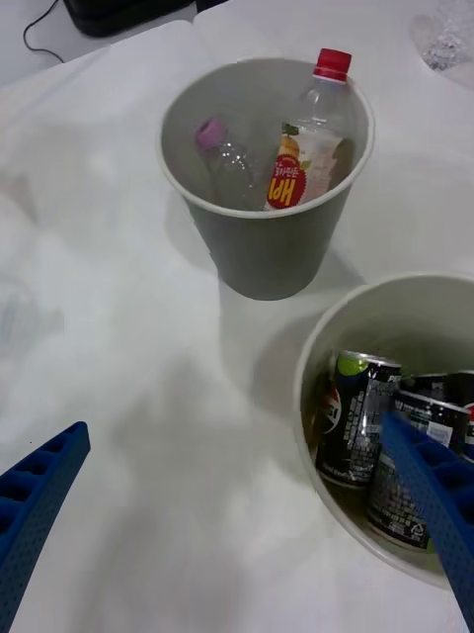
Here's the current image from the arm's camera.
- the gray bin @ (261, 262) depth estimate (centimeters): 42.2
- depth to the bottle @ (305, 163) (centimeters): 38.3
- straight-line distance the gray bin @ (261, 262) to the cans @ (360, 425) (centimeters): 19.8
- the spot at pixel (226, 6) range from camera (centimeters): 79.7
